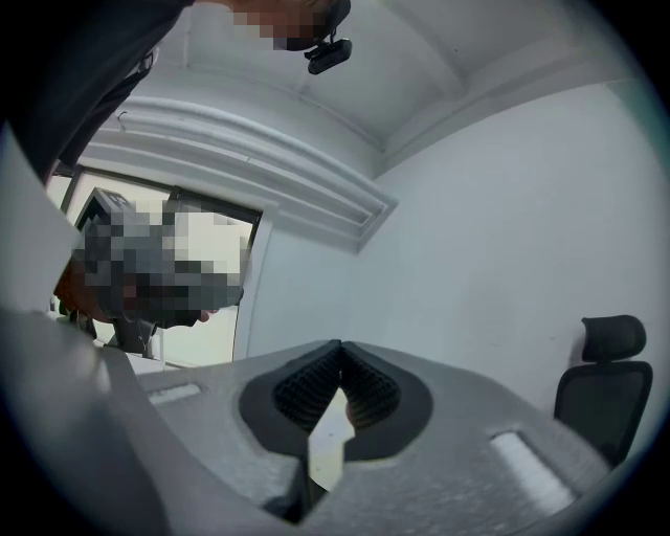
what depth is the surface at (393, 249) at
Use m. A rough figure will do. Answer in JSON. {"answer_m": 1.3}
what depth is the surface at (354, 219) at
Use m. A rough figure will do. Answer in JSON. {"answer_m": 1.8}
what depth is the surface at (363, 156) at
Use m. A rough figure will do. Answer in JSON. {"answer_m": 1.8}
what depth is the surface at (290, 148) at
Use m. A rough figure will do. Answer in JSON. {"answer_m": 0.9}
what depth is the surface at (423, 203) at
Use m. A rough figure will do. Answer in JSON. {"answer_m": 1.1}
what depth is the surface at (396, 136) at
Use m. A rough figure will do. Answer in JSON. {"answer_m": 1.7}
